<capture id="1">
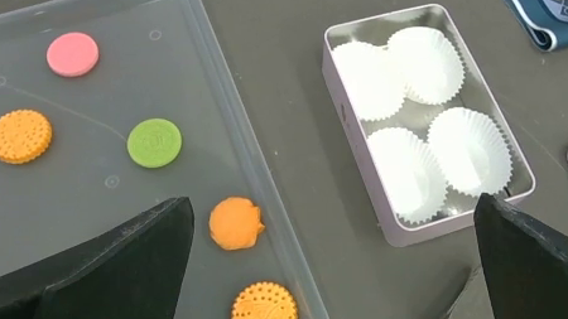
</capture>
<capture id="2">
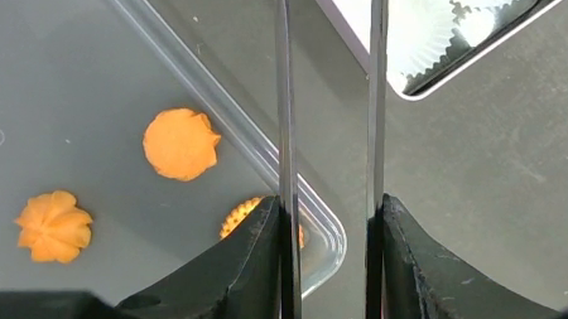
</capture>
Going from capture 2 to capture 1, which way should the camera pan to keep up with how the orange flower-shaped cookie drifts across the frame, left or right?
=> Right.
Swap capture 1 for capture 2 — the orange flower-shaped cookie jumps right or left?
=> Left.
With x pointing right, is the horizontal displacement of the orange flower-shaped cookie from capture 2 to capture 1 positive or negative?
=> Positive.
